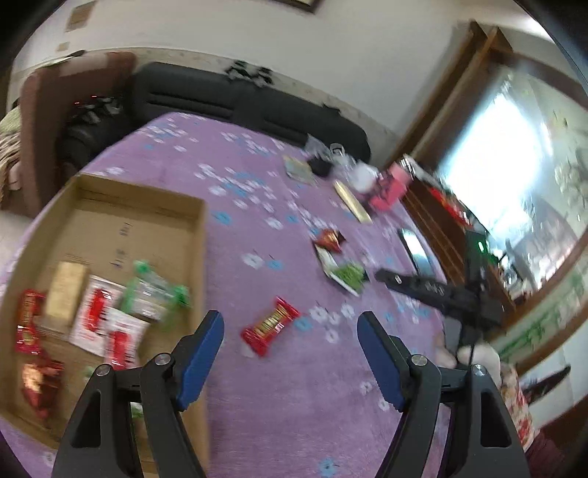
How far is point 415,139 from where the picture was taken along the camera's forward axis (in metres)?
1.404

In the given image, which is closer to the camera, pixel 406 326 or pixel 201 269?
pixel 201 269

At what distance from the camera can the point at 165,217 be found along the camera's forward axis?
266 mm

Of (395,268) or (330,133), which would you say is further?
(330,133)

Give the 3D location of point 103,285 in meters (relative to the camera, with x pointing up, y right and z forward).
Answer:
(-0.030, -0.176, 0.158)

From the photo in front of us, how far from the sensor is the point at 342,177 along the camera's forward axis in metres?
0.642

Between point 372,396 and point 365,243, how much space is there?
31.1cm

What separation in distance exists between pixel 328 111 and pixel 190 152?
1.376m

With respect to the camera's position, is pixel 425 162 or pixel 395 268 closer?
pixel 395 268

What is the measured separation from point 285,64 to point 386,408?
1835mm

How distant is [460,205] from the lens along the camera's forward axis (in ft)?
3.613

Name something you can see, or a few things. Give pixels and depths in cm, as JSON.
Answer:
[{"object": "cardboard box", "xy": [200, 235], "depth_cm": 24.6}, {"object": "red snack bar", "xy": [270, 325], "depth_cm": 23.0}]

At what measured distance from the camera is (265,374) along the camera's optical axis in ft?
0.647

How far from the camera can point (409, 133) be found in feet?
4.578

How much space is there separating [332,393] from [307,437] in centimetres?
5.9

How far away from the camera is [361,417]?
196 mm

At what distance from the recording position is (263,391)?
0.184 meters

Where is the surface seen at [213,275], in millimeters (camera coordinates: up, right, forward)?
(-25, -90, 251)
